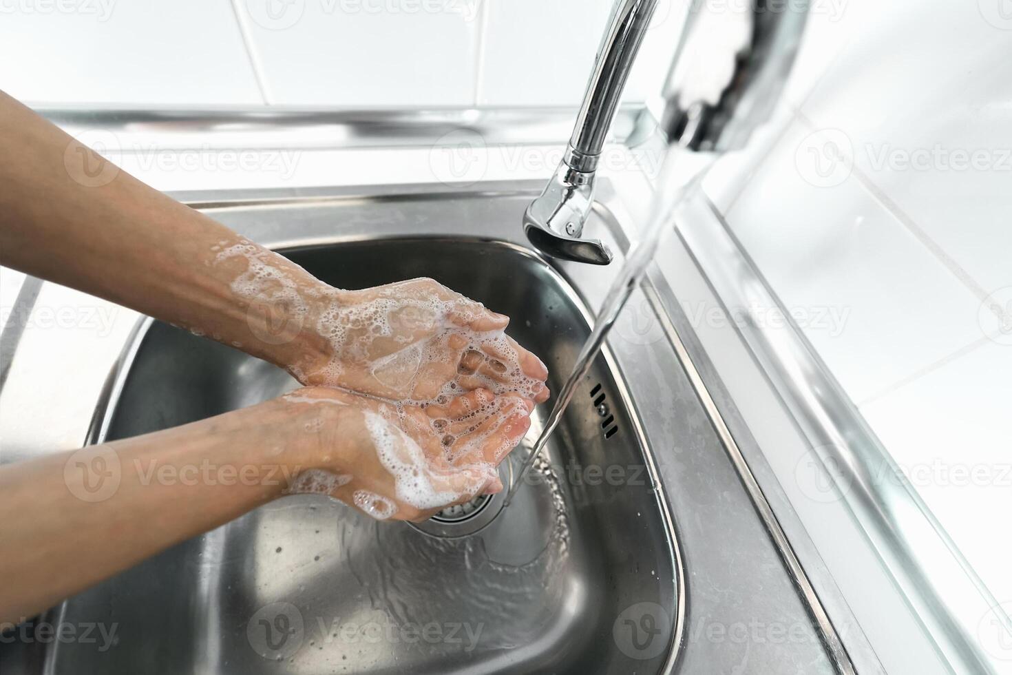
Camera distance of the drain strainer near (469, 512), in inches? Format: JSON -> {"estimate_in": 19.1}
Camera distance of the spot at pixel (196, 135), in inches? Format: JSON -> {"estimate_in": 21.4}
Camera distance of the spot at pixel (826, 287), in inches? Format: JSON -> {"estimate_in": 16.3}
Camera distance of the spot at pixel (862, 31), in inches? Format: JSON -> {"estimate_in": 14.8}
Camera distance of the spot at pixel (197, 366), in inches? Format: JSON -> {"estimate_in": 18.8}
